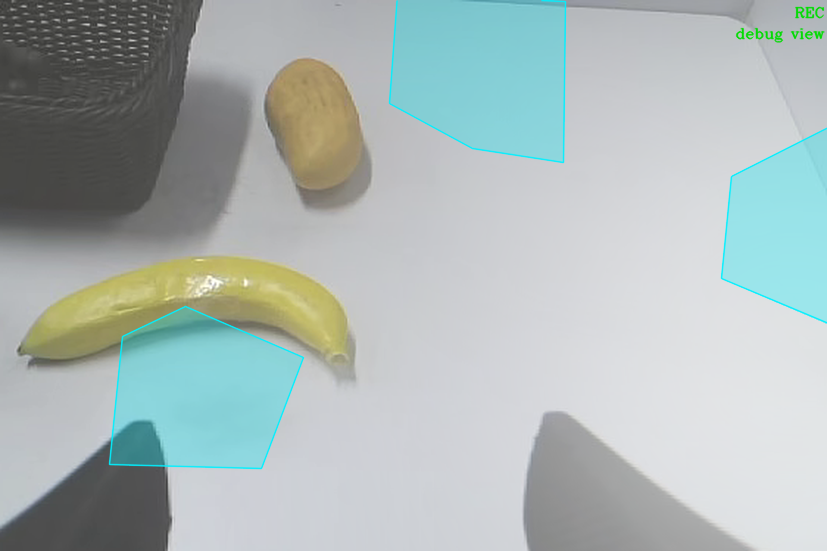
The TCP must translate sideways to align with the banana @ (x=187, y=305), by 9.0 centimetres left.
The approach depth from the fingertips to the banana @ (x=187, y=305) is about 28.9 centimetres.
